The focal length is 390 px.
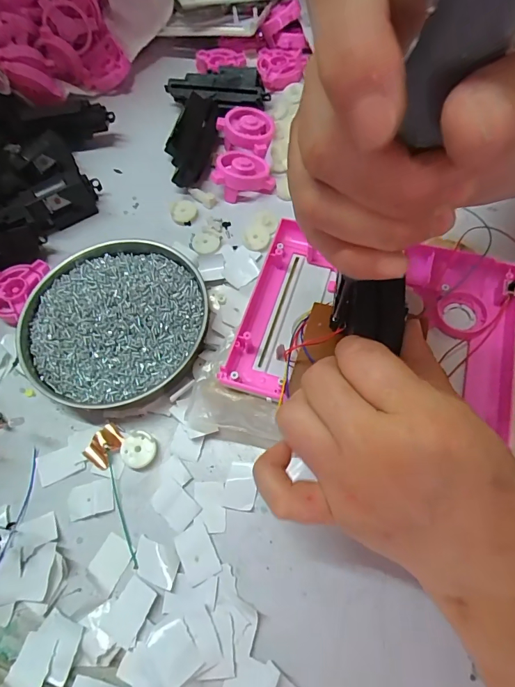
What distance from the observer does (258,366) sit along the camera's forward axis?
25.0cm

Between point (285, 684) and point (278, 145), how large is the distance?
40.1cm

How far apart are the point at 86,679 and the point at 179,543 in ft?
0.256

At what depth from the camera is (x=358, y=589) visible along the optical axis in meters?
0.218

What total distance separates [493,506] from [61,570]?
0.758 feet

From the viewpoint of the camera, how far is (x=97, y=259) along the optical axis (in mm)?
314

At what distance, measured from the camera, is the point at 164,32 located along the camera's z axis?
446mm

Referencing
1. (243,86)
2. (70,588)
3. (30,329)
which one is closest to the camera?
(70,588)

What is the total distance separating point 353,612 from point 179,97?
463 millimetres

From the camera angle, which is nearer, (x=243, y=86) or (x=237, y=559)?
(x=237, y=559)

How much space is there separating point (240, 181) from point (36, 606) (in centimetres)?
33.2

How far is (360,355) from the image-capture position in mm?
166

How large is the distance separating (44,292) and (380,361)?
261mm

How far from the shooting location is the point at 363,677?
201mm

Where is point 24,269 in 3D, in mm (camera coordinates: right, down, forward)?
(-191, -61, 321)

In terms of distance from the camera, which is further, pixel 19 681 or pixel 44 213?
pixel 44 213

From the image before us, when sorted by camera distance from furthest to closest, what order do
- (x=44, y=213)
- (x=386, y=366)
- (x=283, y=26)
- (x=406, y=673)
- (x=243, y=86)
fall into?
(x=283, y=26)
(x=243, y=86)
(x=44, y=213)
(x=406, y=673)
(x=386, y=366)

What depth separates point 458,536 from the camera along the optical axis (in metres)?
0.158

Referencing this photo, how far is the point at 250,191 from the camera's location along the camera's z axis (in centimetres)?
36.0

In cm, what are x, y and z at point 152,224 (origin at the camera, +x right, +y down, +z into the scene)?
(-9.5, -10.7, 35.3)

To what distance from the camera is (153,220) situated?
35.5 cm

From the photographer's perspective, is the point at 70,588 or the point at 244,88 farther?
the point at 244,88

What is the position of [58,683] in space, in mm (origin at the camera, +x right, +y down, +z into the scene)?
(-104, 177, 205)
